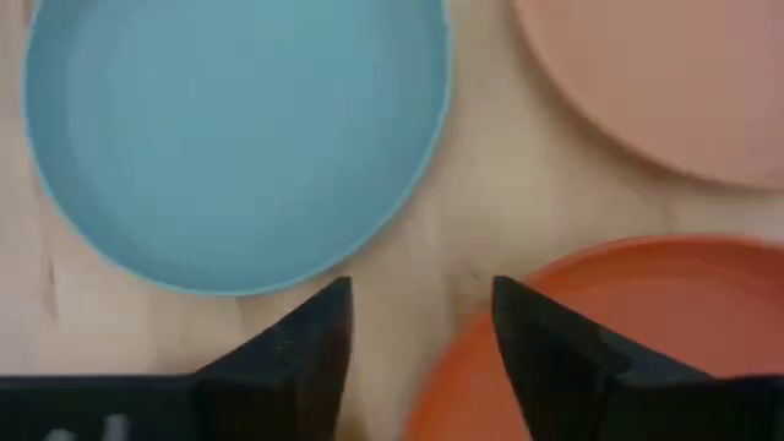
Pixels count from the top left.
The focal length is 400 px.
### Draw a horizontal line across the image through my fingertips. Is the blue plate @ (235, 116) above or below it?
above

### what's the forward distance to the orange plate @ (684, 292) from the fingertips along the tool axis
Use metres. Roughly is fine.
0.04 metres

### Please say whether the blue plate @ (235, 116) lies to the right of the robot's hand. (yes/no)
no

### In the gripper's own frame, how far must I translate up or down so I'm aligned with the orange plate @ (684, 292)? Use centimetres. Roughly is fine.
down 2 centimetres

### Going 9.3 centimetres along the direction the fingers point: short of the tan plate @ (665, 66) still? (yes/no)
no

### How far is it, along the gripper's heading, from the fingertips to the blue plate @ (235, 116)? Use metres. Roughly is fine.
0.08 metres

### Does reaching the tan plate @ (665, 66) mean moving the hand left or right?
right

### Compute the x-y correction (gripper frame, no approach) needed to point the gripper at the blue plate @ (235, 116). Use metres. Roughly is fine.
left 0.08 metres, then up 0.04 metres

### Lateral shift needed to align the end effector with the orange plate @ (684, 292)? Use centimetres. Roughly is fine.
right 10 centimetres

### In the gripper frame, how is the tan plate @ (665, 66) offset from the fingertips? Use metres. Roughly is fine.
right 0.10 metres, then up 0.06 metres, then forward 0.07 metres

